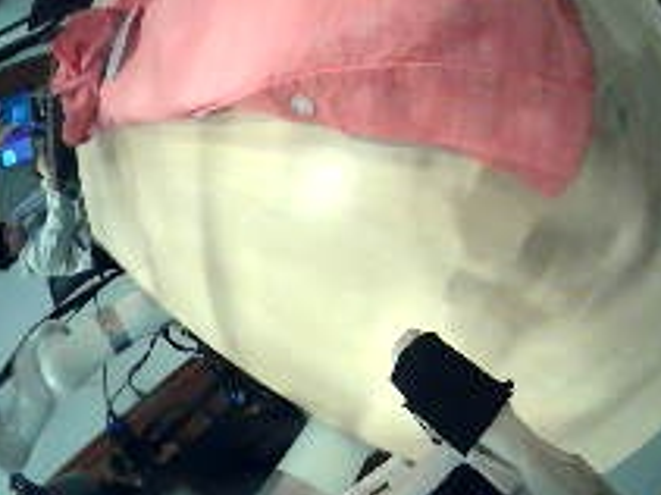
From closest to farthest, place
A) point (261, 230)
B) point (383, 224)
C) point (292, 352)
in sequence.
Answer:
point (383, 224) < point (261, 230) < point (292, 352)

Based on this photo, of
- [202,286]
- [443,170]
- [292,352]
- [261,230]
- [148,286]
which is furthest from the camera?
[148,286]

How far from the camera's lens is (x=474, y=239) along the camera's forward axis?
4.27 inches

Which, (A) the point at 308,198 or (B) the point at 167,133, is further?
(B) the point at 167,133

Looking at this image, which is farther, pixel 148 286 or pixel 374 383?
pixel 148 286

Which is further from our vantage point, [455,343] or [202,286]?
[202,286]

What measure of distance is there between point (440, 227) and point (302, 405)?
0.268 meters

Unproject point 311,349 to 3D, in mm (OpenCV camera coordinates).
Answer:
(-17, 92, 201)

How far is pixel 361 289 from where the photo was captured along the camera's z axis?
0.152 meters

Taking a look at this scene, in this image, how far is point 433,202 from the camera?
0.113m

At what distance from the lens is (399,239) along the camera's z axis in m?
0.128

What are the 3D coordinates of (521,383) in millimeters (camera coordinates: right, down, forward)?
(132, 91, 116)

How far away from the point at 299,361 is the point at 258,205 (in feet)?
0.507

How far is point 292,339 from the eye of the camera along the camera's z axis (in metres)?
0.208

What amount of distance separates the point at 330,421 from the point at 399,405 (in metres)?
0.116

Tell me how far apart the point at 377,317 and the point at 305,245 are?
0.229 feet

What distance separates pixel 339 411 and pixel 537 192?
263 mm

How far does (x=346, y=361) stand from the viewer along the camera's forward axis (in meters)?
0.186

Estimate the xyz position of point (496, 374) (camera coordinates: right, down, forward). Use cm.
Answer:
(11.3, 8.4, 12.4)

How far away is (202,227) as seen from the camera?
0.212 metres

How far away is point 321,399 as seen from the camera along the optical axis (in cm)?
23.0

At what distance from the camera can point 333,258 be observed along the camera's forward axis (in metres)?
0.154

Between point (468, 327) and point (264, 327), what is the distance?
7.14 inches
